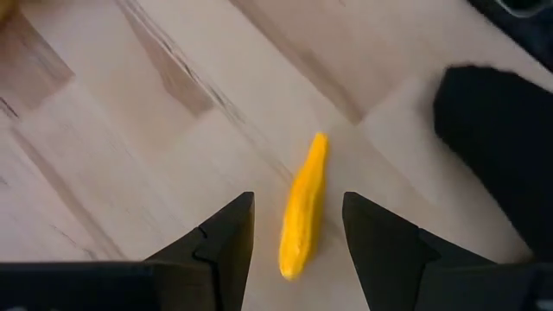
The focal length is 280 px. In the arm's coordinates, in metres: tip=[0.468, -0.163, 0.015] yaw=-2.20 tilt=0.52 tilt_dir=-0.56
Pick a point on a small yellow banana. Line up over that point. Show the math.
Small yellow banana: pixel (304, 207)
Where the gripper would land: (302, 206)
Error right in the picture ≈ 0.001 m
Error up in the picture ≈ -0.001 m
Picture right, in the arm's axes = (cos(yaw), sin(yaw)) = (cos(-2.20), sin(-2.20)) = (-0.589, -0.808)
Picture up, in the arm's axes = (-sin(yaw), cos(yaw)) = (0.808, -0.589)
Move = error right × picture right + error up × picture up = 0.001 × (-0.589, -0.808) + (-0.001) × (0.808, -0.589) = (-0.001, 0.000) m
New position = tip + move = (0.468, -0.163) + (-0.001, 0.000) = (0.467, -0.163) m
Distance to move = √((-0.001)² + 0.000²) = 0.001 m
Lined up before moving (within 0.02 m)? 0.001 < 0.02, so yes
